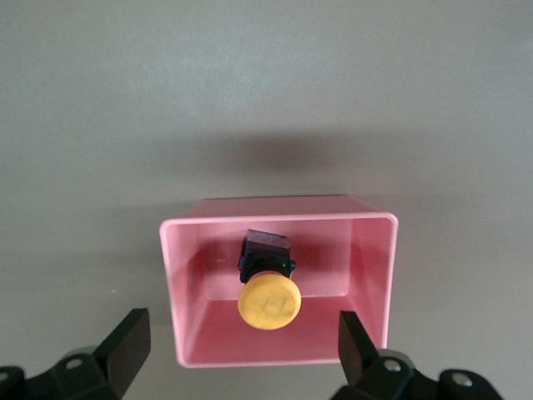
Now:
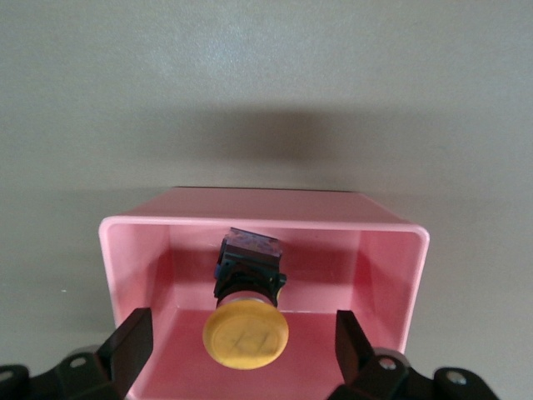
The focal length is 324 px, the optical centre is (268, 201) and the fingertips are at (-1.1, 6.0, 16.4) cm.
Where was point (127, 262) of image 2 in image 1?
[177, 257]
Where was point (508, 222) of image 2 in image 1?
[468, 212]
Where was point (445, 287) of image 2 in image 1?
[424, 269]
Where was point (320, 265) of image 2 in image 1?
[321, 256]
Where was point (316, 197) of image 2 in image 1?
[314, 200]
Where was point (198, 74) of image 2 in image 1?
[219, 112]
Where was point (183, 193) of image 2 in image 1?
[211, 203]
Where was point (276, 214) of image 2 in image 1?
[285, 212]
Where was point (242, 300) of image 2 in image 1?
[265, 275]
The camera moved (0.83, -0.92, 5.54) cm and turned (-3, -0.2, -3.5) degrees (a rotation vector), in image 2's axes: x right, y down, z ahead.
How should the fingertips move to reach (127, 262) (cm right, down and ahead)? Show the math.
In image 1: (177, 257)
Lens distortion: small
Without the rotation = (177, 257) rotated by (3, 0.2, 3.5) degrees = (176, 234)
Shift in x = 176 - 127 = 49 px
Pixels from centre = 176 - 268 = -92 px
Depth = (focal length * move right - pixels from centre * move ahead) / shift = (324 * 0.83 - (-92) * 5.54) / 49 = (268.92 - (-509.68)) / 49 = 778.6 / 49 = 15.9 cm
Right of the camera = (x - centre x) * depth / focal length = (127 - 268) * 15.9 / 324 = -6.9 cm
Down from the camera = (y - centre y) * depth / focal length = (262 - 201) * 15.9 / 324 = 3.0 cm
From the fingertips = (right, down, depth) - fingertips = (-6.9, 3.0, 15.9) - (-1.1, 6.0, 16.4) = (-5.8, -3.0, -0.5) cm
Between the fingers? no
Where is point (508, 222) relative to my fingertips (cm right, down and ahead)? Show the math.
In image 1: (468, 212)
Lens distortion: small
Without the rotation = (468, 212) rotated by (3, 0.2, 3.5) degrees = (469, 207)
Shift in x = 469 - 508 = -39 px
Pixels from centre = 469 - 268 = 201 px
Depth = (focal length * move right - pixels from centre * move ahead) / shift = (324 * 0.83 - 201 * 5.54) / (-39) = (268.92 - 1113.54) / (-39) = -844.62 / (-39) = 21.7 cm
Right of the camera ≈ 16.3 cm
Down from the camera ≈ 1.5 cm
From the fingertips = (right, down, depth) - fingertips = (16.3, 1.5, 21.7) - (-1.1, 6.0, 16.4) = (17.4, -4.5, 5.3) cm
Between the fingers? no
